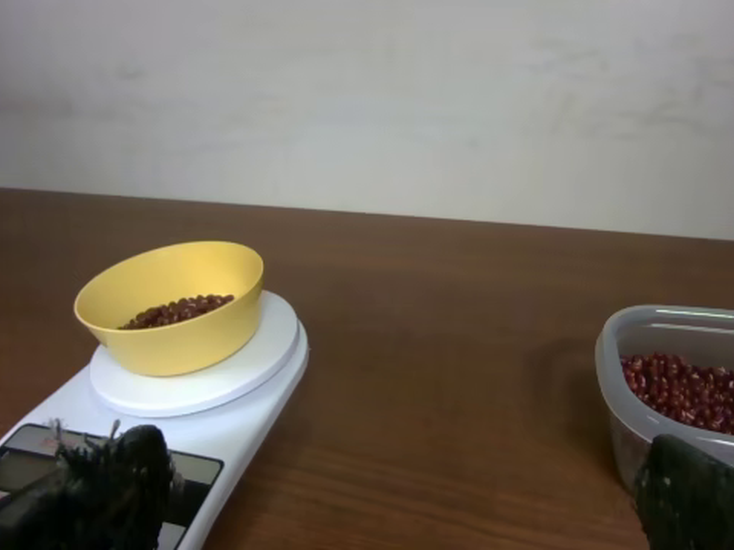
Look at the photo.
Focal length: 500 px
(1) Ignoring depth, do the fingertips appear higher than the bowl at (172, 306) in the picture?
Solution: No
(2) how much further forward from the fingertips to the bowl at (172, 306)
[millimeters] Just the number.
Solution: 263
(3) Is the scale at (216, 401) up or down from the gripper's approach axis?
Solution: down
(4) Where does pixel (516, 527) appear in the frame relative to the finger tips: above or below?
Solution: Below
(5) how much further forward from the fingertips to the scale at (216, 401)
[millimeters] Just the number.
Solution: 175
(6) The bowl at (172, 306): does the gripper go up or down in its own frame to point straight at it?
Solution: down
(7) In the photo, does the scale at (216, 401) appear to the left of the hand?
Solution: Yes
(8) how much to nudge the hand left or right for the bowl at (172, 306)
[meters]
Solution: 0.18 left
